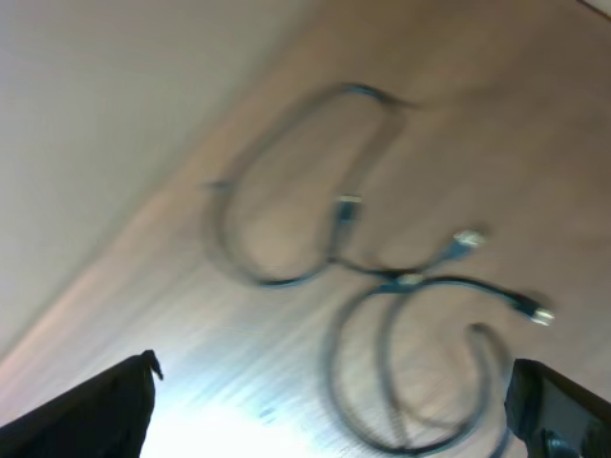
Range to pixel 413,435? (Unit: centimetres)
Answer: approximately 34.9cm
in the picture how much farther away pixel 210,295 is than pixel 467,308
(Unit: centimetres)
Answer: approximately 10.6cm
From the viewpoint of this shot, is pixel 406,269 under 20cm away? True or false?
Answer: false
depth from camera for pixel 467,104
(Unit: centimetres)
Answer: approximately 37.1cm
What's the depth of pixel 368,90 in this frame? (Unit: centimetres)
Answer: approximately 41.2cm
